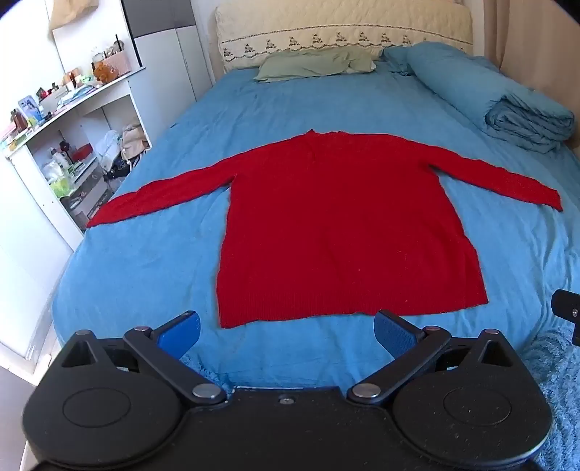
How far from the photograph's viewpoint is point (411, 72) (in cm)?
112.2

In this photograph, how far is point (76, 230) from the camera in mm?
950

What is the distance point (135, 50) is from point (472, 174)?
1.41m

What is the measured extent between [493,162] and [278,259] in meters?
0.62

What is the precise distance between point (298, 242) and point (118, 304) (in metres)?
0.33

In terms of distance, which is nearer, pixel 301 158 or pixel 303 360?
pixel 303 360

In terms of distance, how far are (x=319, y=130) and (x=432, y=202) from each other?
41.6 cm

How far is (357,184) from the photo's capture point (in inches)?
20.17

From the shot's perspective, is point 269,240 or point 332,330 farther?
point 269,240

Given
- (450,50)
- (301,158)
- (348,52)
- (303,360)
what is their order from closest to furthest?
(303,360)
(301,158)
(450,50)
(348,52)

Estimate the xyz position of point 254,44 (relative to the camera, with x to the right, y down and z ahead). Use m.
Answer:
(-0.232, -1.407, 1.458)

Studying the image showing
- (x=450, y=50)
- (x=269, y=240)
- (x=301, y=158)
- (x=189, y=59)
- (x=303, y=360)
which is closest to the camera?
(x=303, y=360)

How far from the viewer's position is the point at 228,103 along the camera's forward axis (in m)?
1.03

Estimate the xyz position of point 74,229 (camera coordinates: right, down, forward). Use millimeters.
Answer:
(-972, -88, 944)

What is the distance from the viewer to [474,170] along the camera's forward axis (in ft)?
1.68

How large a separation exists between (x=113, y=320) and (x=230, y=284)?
220 millimetres

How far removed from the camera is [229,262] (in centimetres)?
42.5

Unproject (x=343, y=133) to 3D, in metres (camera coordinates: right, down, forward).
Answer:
(0.153, -0.321, 0.694)

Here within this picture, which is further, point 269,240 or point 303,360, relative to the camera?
point 269,240

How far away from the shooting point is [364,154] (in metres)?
0.60

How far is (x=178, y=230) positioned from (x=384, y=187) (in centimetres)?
41.5

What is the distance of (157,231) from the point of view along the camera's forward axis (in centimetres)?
50.9

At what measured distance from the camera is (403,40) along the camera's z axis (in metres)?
1.29
